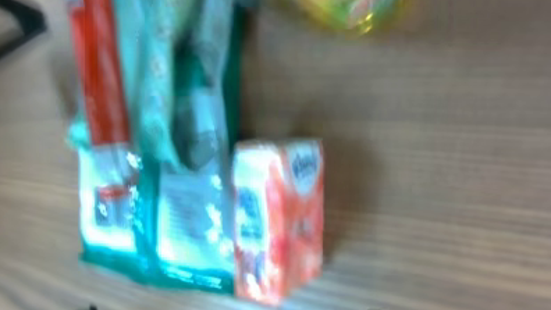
(1) Say whether the surface at (27, 128) sits closer to the lens than the surface at (459, 178) does.
Options: Yes | No
Solution: No
(2) Which lies at a shorter distance from the camera: the surface at (462, 200) or the surface at (96, 141)?
Options: the surface at (462, 200) | the surface at (96, 141)
Solution: the surface at (462, 200)
(3) Let me check the distance from the surface at (462, 200) to the surface at (291, 113).
Options: 8 in | 5 in | 4 in
Solution: 4 in
(4) Need to know the nearer one: the surface at (415, 9) or the surface at (20, 114).
Options: the surface at (415, 9) | the surface at (20, 114)
Solution: the surface at (415, 9)
(5) Please report the distance between the lens and the surface at (291, 113).
Options: 17 in | 10 in
Solution: 10 in
(6) What's the straight distance from the surface at (96, 141) over to the surface at (27, 128)?
Options: 6 in | 12 in
Solution: 6 in
